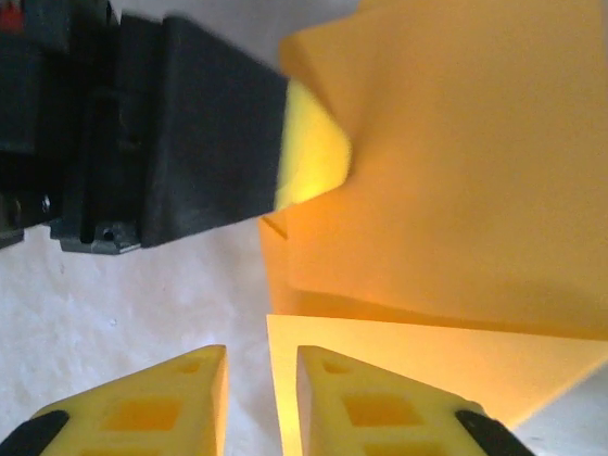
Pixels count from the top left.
Is the target, the layered orange paper @ x=464, y=78, left or right of where the fingers are? -> right
Up or down, and how much, to bring the fingers in line with the layered orange paper @ x=464, y=78 in the wrist camera picture? -> 0.052 meters up
How far does the arm still need to advance before the fingertips are even with the layered orange paper @ x=464, y=78? -> 0.057 meters
